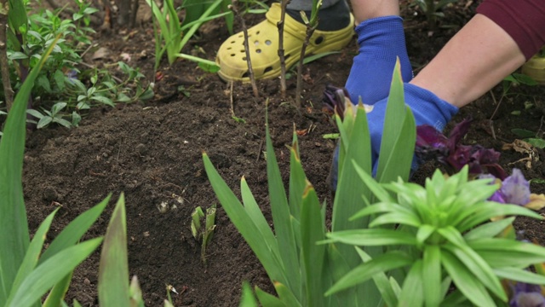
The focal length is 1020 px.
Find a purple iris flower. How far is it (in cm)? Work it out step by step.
Pixel: (456, 151)
Endpoints: (416, 136), (506, 174)
Span in pixels = √((506 - 416)² + (174 - 136)²) = 98 px
Actual span ≈ 12.2 cm
Distance from the camera = focal length · actual span / span in pixels = 1020 · 12.2 / 98 = 127.0 cm
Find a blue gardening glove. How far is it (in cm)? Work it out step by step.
Pixel: (420, 111)
Endpoints: (331, 165), (440, 99)
Span in pixels = √((440 - 331)² + (165 - 99)²) = 127 px
Actual span ≈ 19.8 cm
Distance from the camera = focal length · actual span / span in pixels = 1020 · 19.8 / 127 = 159.0 cm
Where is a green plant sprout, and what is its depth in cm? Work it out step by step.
Pixel: (205, 229)
Endpoints: (202, 208), (203, 262)
Span in pixels = √((203 - 202)² + (262 - 208)²) = 54 px
Actual span ≈ 8.4 cm
Distance from the camera = focal length · actual span / span in pixels = 1020 · 8.4 / 54 = 158.7 cm
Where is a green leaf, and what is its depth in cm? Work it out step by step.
Pixel: (283, 218)
Endpoints: (266, 119), (295, 292)
Span in pixels = √((295 - 266)² + (292 - 119)²) = 175 px
Actual span ≈ 22.9 cm
Distance from the camera = focal length · actual span / span in pixels = 1020 · 22.9 / 175 = 133.5 cm
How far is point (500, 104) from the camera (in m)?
1.887
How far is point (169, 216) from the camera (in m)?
1.660
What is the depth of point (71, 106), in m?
1.891
